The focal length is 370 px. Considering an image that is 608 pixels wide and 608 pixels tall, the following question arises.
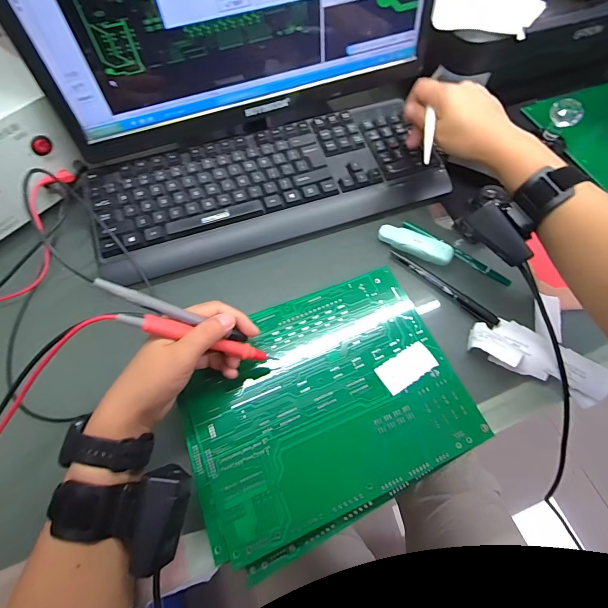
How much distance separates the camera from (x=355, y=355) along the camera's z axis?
1.201 feet

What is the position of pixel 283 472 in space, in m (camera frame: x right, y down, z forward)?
(-0.018, 0.147, 0.318)

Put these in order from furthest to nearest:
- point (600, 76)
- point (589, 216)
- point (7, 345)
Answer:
1. point (600, 76)
2. point (7, 345)
3. point (589, 216)

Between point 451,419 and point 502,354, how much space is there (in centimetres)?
8.6

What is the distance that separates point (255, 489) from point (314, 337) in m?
0.149

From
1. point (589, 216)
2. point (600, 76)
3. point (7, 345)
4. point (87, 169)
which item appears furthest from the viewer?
point (600, 76)

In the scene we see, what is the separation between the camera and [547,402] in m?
0.374

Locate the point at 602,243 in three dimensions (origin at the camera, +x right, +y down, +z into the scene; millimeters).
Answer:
(251, -51, 307)

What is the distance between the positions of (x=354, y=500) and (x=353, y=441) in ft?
0.157

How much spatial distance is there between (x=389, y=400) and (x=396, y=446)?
0.040 m

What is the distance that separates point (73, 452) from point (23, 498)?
0.130 metres

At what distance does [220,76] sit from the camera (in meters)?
0.719

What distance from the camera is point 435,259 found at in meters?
0.419

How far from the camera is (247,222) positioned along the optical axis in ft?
1.415

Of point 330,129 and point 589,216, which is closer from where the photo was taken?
point 589,216

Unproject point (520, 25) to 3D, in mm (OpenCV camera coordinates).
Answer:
(269, -345, 453)

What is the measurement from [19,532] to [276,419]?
0.252 meters

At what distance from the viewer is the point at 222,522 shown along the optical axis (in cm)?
29.9

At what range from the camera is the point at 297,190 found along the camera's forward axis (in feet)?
1.460

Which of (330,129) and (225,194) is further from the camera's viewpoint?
(330,129)

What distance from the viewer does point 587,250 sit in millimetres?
318

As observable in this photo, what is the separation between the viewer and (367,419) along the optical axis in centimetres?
33.9
